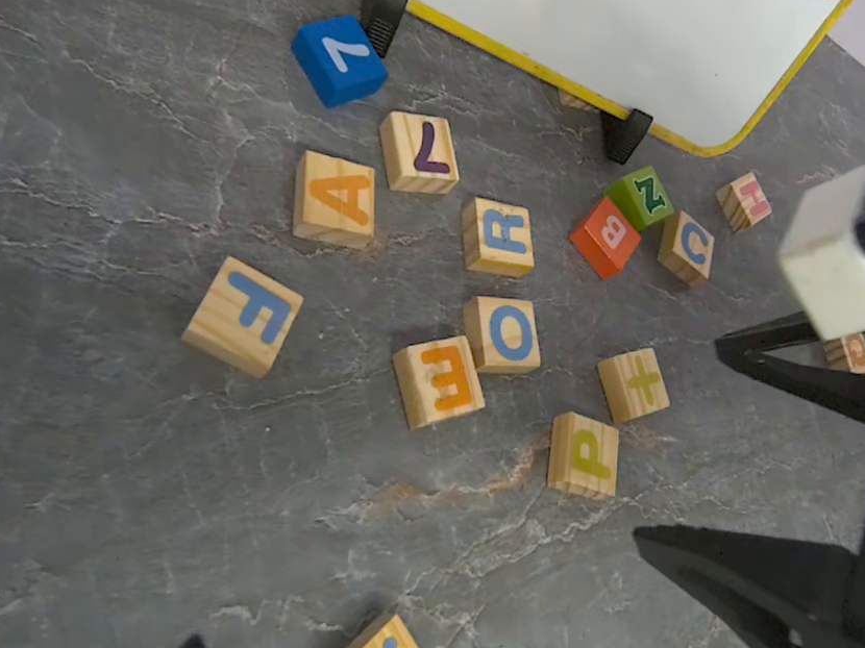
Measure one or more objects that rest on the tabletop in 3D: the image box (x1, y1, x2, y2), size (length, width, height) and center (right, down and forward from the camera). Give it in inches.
blue letter block: [292, 17, 388, 108]; [1.4, 1.2, 0.6]; [-1.7, -4.3, 12.7] in
wooden letter block: [380, 111, 461, 194]; [1.3, 1.2, 0.6]; [-0.3, -2.9, 13.0] in
wooden letter block: [570, 199, 640, 279]; [1.2, 1.2, 0.6]; [3.6, -1.7, 14.7] in

